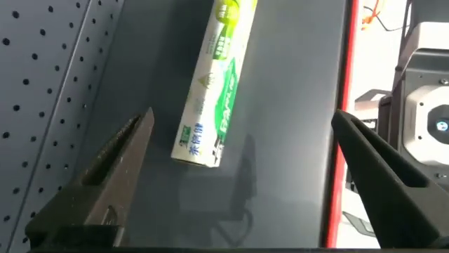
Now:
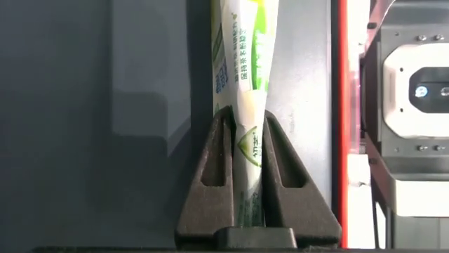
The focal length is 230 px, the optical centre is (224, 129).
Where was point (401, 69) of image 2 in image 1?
[421, 104]
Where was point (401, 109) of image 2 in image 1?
[419, 137]
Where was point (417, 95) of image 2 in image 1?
[438, 128]
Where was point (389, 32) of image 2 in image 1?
[412, 74]
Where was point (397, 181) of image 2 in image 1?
hidden
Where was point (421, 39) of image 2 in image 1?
[444, 82]
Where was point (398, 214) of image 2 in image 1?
hidden
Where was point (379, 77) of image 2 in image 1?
[401, 109]
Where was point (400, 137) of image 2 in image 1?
[420, 162]
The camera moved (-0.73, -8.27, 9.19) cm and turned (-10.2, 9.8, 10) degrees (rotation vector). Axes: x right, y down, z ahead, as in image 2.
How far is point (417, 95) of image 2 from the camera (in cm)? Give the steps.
Same point in image 1: (438, 128)
Lens distortion: small
With the camera's turn undone = (438, 128) rotated by (10.2, -9.8, -10) degrees = (373, 59)
Parallax in x = 373 − 417 = -44 px
Pixels from centre = 373 − 224 = 149 px
Depth = (focal length × move right − pixels from centre × move ahead) / parallax = (230 × (-0.73) − 149 × 9.19) / (-44) = (-167.9 − 1369.31) / (-44) = -1537.21 / (-44) = 34.9 cm
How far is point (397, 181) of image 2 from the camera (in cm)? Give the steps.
Same point in image 1: hidden, so can't triangulate
Estimated depth ≈ 32.8 cm
